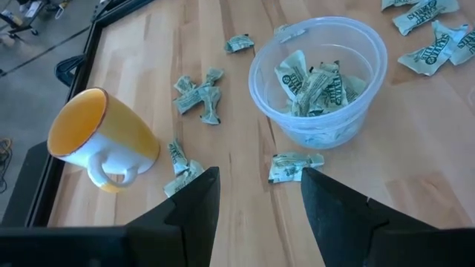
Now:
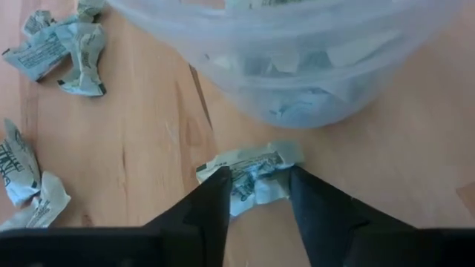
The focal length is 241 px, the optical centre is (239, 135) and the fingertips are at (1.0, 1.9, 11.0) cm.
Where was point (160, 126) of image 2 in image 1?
[249, 142]
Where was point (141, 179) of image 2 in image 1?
[238, 168]
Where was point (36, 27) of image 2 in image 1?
[183, 85]
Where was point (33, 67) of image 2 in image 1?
[184, 107]
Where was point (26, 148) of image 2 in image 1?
[180, 147]
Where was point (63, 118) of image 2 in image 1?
[197, 134]
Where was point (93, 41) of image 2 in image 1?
[215, 96]
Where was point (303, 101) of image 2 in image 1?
[319, 137]
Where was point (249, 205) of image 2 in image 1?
[289, 179]
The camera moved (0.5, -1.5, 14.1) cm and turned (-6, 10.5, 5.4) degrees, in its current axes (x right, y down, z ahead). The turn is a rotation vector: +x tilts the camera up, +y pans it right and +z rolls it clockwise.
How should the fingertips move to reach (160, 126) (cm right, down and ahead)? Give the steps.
Match in image 1: (249, 142)
Lens distortion: small
With the camera's turn undone = (249, 142) rotated by (6, -10.5, -5.4) degrees = (204, 118)
Shift in x = 204 - 160 = 44 px
Pixels from centre = 204 - 239 = -35 px
Depth = (focal length * move right - pixels from centre * move ahead) / shift = (241 * 0.5 - (-35) * 14.1) / 44 = (120.5 - (-493.5)) / 44 = 614 / 44 = 14.0 cm
Right of the camera = (x - centre x) * depth / focal length = (160 - 239) * 14.0 / 241 = -4.6 cm
Down from the camera = (y - centre y) * depth / focal length = (126 - 135) * 14.0 / 241 = -0.5 cm
From the fingertips = (right, down, depth) - fingertips = (-4.6, -0.5, 14.0) - (1.0, 1.9, 11.0) = (-5.6, -2.4, 3.0) cm
Between the fingers? no
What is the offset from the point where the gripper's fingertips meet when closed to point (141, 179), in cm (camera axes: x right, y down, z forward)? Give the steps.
Match in image 1: (238, 168)
Lens distortion: small
With the camera's turn undone = (238, 168) rotated by (6, -10.5, -5.4) degrees = (196, 145)
Shift in x = 196 - 141 = 55 px
Pixels from centre = 196 - 239 = -43 px
Depth = (focal length * move right - pixels from centre * move ahead) / shift = (241 * 0.5 - (-43) * 14.1) / 55 = (120.5 - (-606.3)) / 55 = 726.8 / 55 = 13.2 cm
Right of the camera = (x - centre x) * depth / focal length = (141 - 239) * 13.2 / 241 = -5.4 cm
Down from the camera = (y - centre y) * depth / focal length = (179 - 135) * 13.2 / 241 = 2.4 cm
From the fingertips = (right, down, depth) - fingertips = (-5.4, 2.4, 13.2) - (1.0, 1.9, 11.0) = (-6.4, 0.5, 2.2) cm
Between the fingers? no
